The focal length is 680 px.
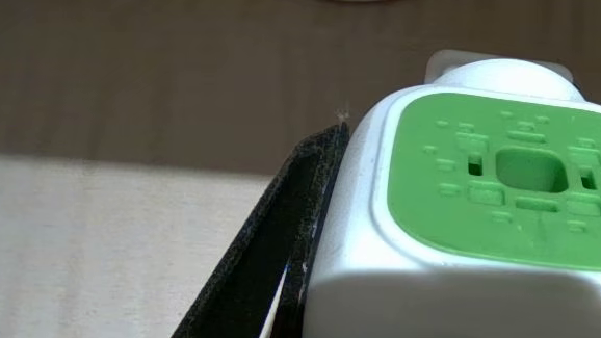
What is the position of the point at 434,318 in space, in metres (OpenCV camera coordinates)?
(0.013, 0.014, 0.064)

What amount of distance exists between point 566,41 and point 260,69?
0.090 metres

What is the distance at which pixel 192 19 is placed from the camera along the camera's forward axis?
0.202 m

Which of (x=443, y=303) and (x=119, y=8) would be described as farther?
(x=119, y=8)

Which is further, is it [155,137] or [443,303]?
[155,137]

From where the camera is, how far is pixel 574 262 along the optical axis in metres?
0.065

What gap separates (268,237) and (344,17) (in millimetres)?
123

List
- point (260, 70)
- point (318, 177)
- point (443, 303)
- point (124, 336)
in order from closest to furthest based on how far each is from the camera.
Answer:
1. point (443, 303)
2. point (318, 177)
3. point (124, 336)
4. point (260, 70)

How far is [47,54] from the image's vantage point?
0.198 metres

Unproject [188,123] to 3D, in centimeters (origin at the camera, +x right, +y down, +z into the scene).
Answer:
(-2.8, -1.2, 18.6)

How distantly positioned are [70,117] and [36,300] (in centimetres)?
4.8

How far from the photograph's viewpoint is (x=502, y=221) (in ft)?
0.227

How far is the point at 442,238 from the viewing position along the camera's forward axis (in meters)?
0.067

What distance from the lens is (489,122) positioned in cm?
8.2

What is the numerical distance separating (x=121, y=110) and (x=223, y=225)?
0.142 ft

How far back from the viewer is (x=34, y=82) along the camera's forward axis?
0.636 ft

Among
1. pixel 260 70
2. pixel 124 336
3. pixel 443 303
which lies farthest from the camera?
pixel 260 70

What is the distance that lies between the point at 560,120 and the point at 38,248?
132 mm

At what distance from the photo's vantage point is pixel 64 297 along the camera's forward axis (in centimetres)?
16.6

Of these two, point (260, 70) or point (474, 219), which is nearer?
point (474, 219)

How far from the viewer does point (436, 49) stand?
7.59 inches

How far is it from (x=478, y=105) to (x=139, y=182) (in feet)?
0.372

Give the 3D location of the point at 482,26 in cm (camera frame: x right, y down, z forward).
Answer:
(5.5, -4.3, 19.5)
